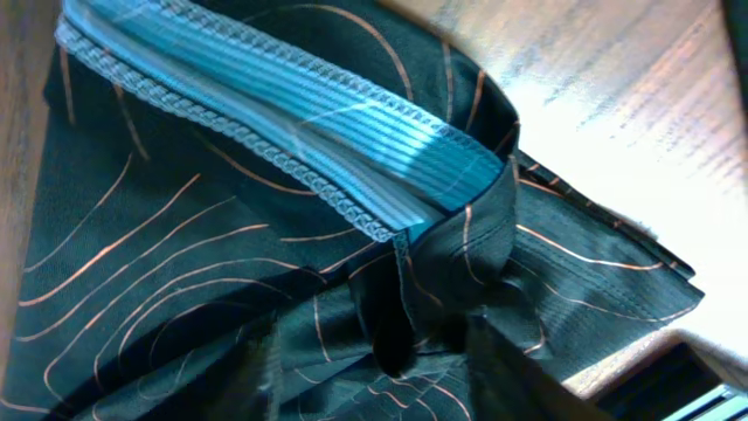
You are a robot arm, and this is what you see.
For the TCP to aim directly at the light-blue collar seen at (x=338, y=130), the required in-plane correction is 0.8 centimeters left and 5.0 centimeters up.
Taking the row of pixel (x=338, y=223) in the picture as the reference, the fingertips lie below it.
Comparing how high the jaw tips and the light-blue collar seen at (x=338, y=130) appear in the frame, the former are lower.
